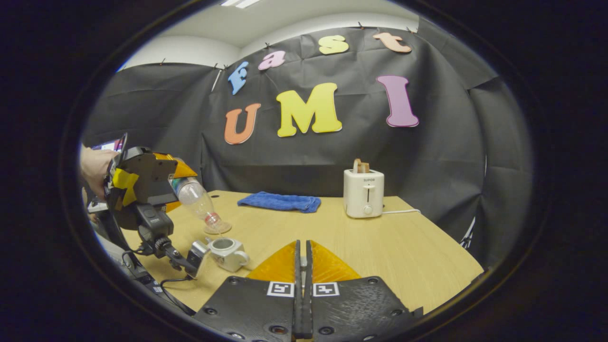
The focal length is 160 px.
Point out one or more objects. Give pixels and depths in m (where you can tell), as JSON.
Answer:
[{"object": "lidless teapot", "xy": [228, 251], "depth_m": 0.193}, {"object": "bottle", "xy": [197, 202]}, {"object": "wooden table", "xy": [380, 247], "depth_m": 0.270}, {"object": "folded blue cloth", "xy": [279, 202], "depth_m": 0.621}, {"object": "white toaster", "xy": [363, 192], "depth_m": 0.432}]

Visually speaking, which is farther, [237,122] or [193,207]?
[237,122]

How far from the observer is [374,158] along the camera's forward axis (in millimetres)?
600

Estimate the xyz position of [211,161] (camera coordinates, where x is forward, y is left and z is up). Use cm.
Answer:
(100.2, 73.0, 11.9)

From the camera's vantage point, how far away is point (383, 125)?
54.9cm

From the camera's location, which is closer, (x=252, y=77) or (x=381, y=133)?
(x=381, y=133)

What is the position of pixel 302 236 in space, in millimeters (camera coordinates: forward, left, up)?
(361, 7, -182)

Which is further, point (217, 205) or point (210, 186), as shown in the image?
point (210, 186)

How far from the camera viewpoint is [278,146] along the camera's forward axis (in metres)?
0.79

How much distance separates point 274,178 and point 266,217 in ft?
1.10

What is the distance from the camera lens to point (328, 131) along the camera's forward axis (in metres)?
0.67

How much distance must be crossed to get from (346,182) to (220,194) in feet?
2.54

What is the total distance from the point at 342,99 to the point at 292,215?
61.9 cm

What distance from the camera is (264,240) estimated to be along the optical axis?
340 millimetres

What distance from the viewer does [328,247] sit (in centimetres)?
30.0

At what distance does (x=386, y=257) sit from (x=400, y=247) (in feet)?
0.18

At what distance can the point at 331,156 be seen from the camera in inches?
26.70

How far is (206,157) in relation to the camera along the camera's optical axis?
1.00 metres
